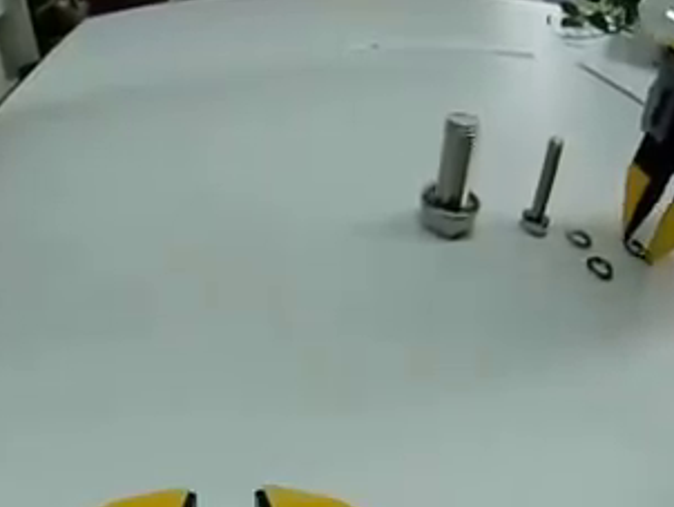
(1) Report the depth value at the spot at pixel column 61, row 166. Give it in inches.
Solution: 13.3 in
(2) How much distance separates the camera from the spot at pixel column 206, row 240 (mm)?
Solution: 265 mm
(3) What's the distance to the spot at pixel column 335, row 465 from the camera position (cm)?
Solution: 16.6 cm
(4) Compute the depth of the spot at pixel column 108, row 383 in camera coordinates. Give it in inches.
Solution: 7.3 in
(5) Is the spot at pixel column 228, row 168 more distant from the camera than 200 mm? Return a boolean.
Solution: true
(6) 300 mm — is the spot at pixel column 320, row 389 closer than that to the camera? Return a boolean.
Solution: true
